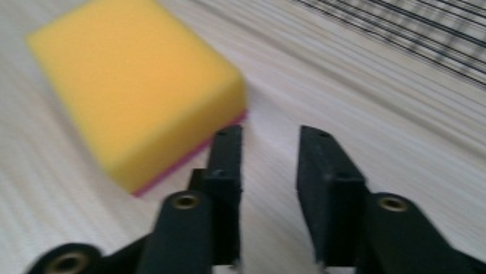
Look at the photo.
Tell me if the yellow sponge block would slide into a 200 mm opening without touching the sides. Format: JSON -> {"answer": true}
At what distance from the camera does the yellow sponge block appear (mm)? Format: JSON -> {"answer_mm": 138}
